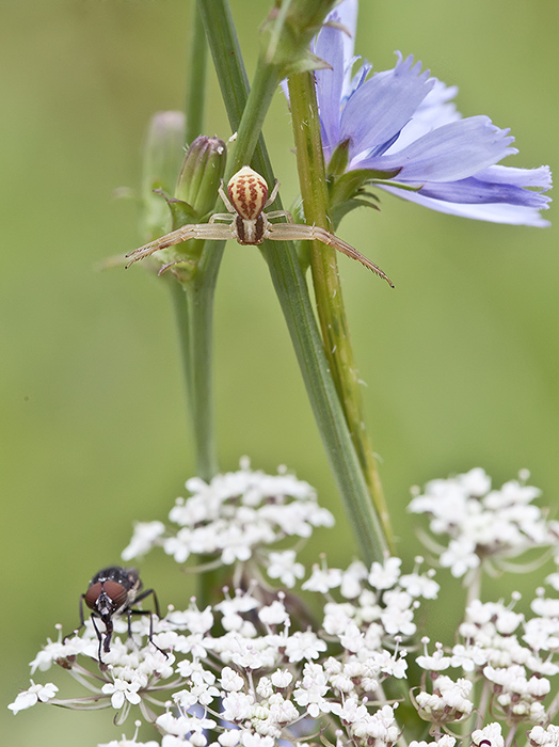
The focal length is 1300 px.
Between the black fly at 115,602 and the white flower cluster at 257,664, what's the distance?
~12 millimeters.
Quick question, how long is the pale yellow spider at 252,222?
~18 millimeters.
If I'm looking through this camera, how far away is the pale yellow spider at 252,222?
~88 millimeters.
How far is the white flower cluster at 257,664 from me, looking through this camera?
~94 millimeters.
